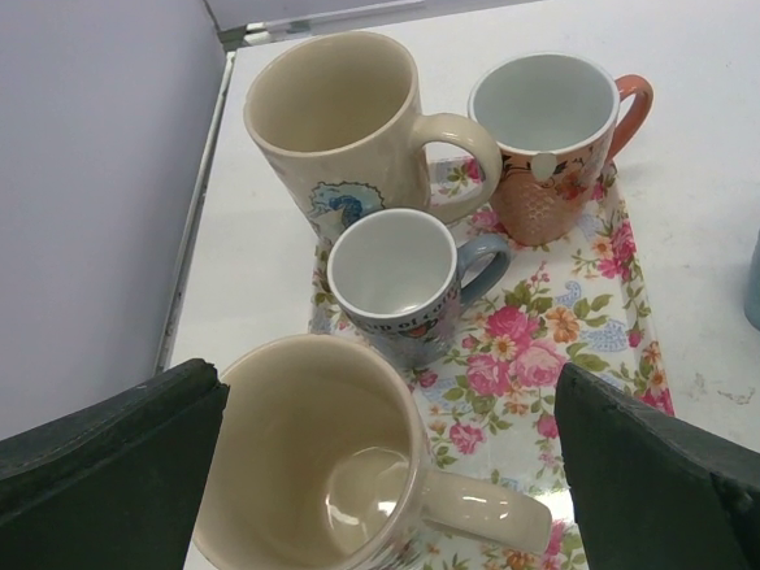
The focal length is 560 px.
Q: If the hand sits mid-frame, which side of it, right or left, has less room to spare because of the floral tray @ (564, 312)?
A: Right
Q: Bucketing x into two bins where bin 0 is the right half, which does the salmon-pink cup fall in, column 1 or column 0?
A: Column 0
